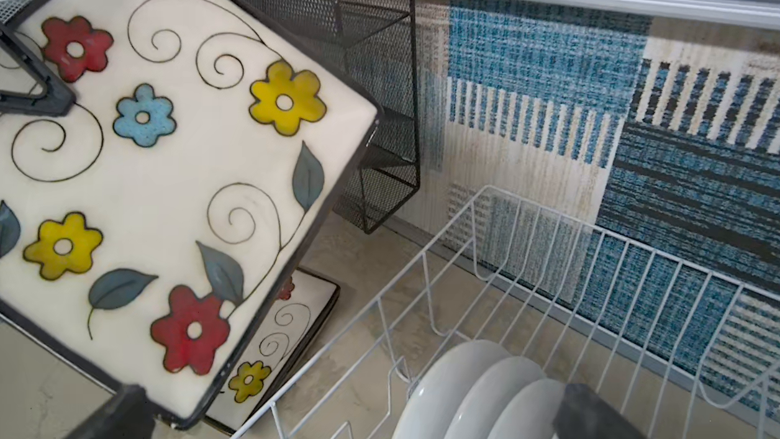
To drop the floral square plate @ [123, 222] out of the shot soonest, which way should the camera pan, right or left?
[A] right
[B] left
[A] right
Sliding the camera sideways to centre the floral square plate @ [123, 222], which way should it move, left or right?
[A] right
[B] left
[B] left
